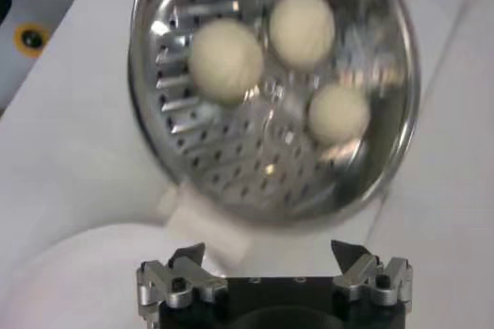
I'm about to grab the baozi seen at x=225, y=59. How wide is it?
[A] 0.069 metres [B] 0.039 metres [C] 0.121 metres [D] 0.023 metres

[A] 0.069 metres

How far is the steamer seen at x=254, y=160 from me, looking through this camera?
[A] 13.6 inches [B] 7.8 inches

[A] 13.6 inches

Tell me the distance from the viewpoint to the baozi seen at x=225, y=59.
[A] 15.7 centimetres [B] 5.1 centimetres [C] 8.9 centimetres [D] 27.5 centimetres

[D] 27.5 centimetres

